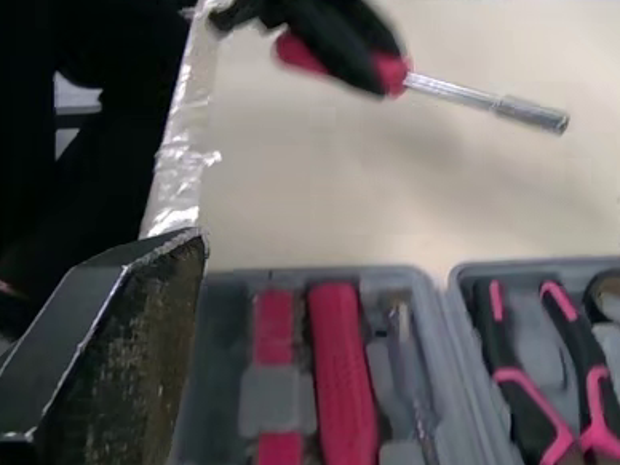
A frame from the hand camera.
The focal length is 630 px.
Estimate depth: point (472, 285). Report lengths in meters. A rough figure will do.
0.30
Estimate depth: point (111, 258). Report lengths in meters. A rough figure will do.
0.08
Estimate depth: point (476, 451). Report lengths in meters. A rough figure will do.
0.23
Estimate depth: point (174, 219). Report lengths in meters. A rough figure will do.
0.38
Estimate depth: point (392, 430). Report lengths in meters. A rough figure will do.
0.25
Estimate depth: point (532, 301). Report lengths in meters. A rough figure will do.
0.29
